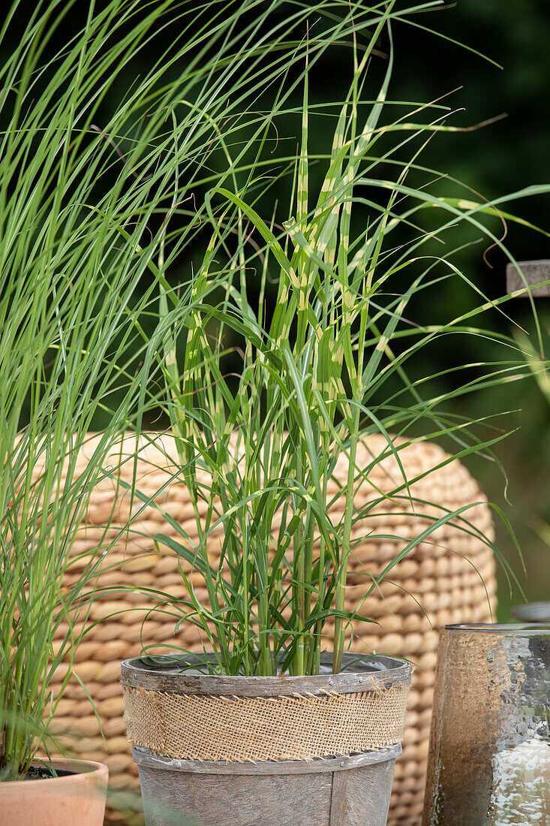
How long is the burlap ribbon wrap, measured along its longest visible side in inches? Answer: around 7.4 inches
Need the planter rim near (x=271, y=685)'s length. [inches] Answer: around 7.9 inches
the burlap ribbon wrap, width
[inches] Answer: around 1.6 inches
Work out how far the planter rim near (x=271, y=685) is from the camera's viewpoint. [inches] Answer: around 33.0 inches
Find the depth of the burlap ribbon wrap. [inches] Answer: around 32.9 inches
